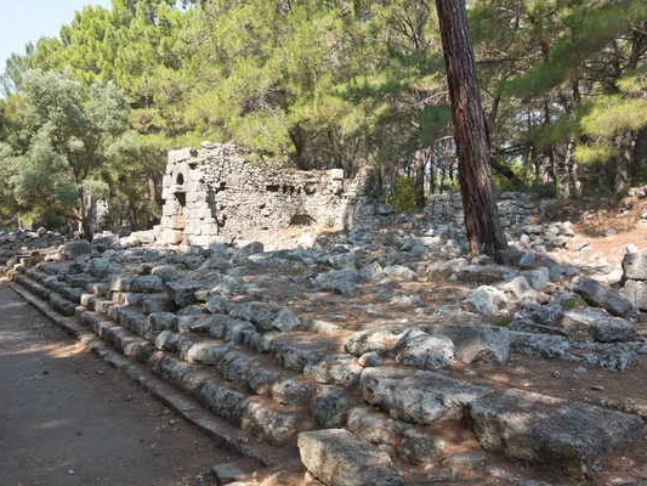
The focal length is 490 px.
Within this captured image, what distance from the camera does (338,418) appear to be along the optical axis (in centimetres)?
318

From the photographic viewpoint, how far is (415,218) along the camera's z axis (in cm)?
1612

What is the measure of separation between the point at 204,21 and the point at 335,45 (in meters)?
6.94

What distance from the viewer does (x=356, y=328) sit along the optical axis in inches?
185

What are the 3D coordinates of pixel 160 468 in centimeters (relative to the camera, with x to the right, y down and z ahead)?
(-112, 156, 340)

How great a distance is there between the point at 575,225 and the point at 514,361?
31.0 ft

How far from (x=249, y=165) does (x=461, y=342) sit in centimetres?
1443

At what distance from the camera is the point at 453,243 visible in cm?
1047

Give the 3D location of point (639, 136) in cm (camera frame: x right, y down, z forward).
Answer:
(852, -287, 1333)

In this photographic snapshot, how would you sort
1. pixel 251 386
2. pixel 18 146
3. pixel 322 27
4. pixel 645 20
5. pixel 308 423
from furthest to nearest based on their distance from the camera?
pixel 18 146, pixel 322 27, pixel 645 20, pixel 251 386, pixel 308 423

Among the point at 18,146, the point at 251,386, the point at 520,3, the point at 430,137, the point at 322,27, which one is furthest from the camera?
the point at 18,146

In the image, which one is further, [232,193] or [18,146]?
[18,146]

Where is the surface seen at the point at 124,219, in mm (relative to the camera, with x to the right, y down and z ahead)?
(-11077, -1317, 27365)

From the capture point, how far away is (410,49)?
16105 millimetres

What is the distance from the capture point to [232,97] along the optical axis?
17910mm

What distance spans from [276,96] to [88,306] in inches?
485

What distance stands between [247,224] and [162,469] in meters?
14.0

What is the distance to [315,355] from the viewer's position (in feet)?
12.9

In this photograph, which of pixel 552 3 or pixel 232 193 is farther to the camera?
pixel 232 193

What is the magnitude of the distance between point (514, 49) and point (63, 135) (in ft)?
55.3

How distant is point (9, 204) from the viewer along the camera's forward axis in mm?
19049

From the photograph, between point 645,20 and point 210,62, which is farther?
point 210,62

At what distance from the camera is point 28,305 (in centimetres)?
997
